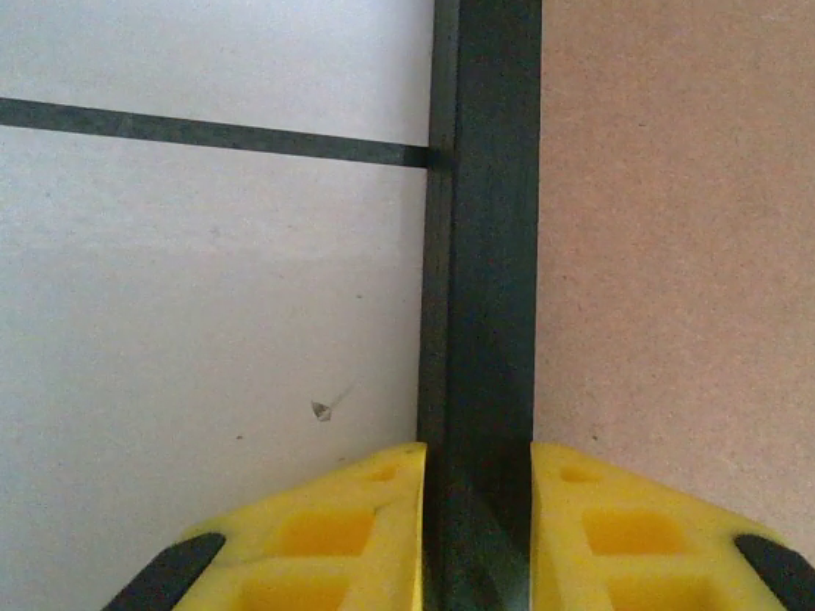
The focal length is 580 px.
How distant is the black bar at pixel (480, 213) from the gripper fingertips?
~4.2 cm
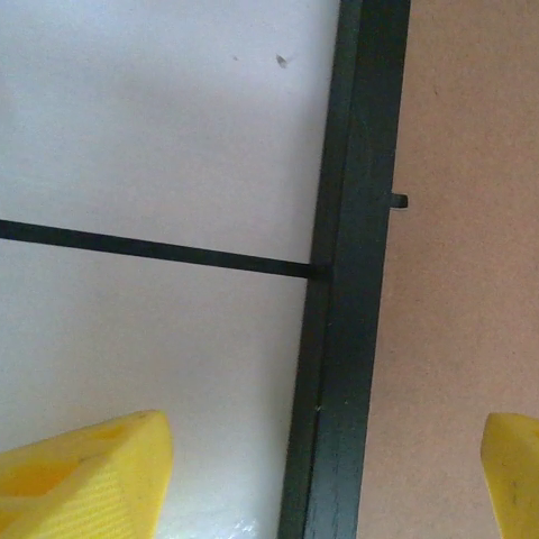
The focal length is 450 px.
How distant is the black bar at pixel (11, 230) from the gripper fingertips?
~7.9 cm
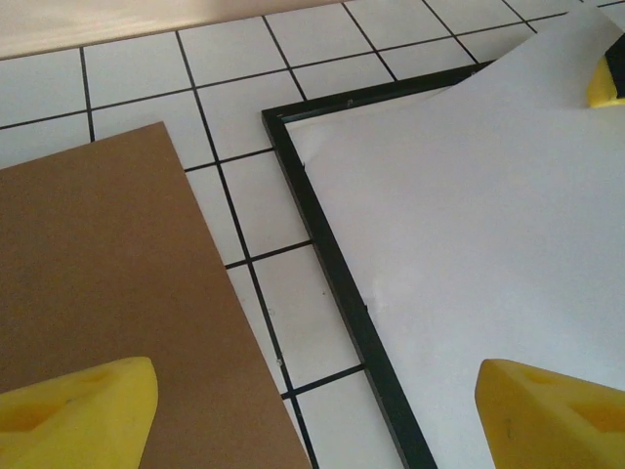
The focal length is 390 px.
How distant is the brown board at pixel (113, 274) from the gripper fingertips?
~23.6 cm
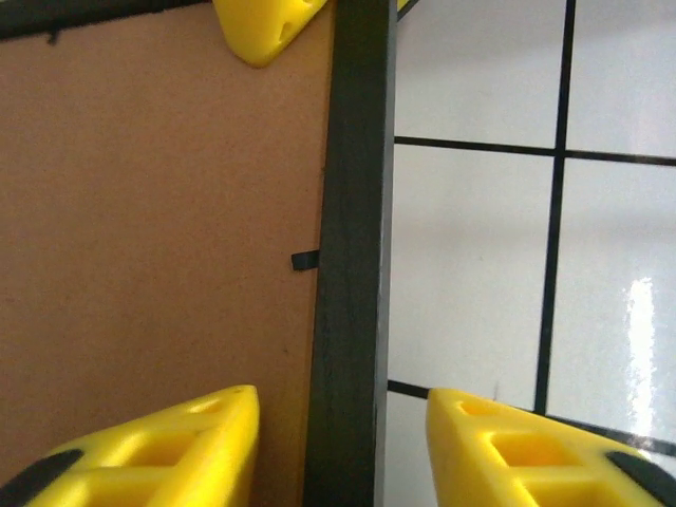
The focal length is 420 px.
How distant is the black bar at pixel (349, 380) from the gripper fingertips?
~1.3 cm
